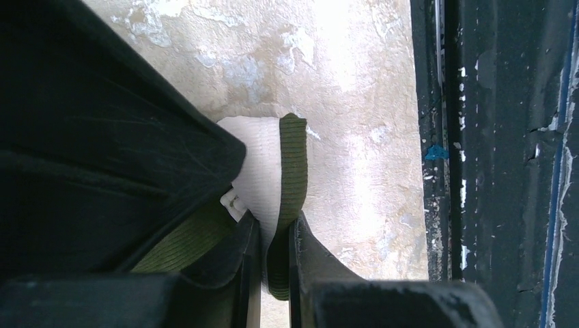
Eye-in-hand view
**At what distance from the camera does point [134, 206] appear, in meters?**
about 0.069 m

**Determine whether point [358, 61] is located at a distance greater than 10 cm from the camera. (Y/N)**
Y

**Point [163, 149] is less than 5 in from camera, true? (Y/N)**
Y

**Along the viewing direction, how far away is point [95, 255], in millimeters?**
about 63 mm

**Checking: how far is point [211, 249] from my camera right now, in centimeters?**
about 8.9 cm

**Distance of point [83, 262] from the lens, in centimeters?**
about 6.1 cm

